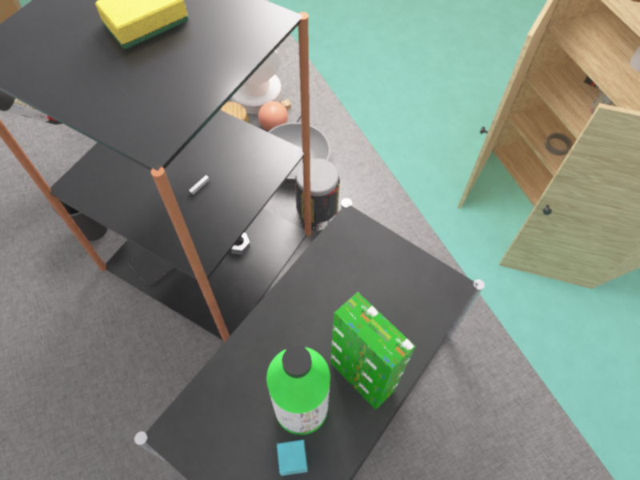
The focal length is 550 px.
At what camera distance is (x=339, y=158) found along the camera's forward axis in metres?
1.224

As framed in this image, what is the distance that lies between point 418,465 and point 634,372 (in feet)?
4.497

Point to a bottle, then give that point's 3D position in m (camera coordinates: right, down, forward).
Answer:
(299, 389), at (-0.021, 0.154, 0.565)

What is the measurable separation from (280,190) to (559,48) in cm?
134.6

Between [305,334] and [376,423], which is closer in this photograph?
[376,423]

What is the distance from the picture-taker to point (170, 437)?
701 mm

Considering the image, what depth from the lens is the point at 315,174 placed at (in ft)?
3.384

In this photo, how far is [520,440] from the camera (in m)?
0.925

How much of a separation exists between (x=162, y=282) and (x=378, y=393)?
22.07 inches

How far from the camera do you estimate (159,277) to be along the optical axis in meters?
1.057

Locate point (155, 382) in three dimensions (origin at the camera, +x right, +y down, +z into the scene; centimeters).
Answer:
(-29.2, 25.2, 97.0)

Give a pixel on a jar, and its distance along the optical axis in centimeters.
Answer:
(318, 193), 101.4 centimeters

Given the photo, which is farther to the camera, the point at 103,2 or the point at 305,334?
the point at 305,334

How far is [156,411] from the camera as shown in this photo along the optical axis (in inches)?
37.20

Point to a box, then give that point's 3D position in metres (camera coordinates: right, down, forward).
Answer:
(368, 350), at (0.052, 0.117, 0.584)

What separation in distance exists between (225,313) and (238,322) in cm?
3.1

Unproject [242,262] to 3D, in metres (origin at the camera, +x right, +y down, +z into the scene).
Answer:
(-0.154, 0.044, 1.084)

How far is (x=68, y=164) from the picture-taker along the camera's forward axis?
47.63 inches

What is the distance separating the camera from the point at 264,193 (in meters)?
0.853

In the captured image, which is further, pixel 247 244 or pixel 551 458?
pixel 247 244

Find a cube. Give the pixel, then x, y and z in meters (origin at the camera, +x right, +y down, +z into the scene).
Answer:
(292, 458), at (-0.033, 0.262, 0.658)
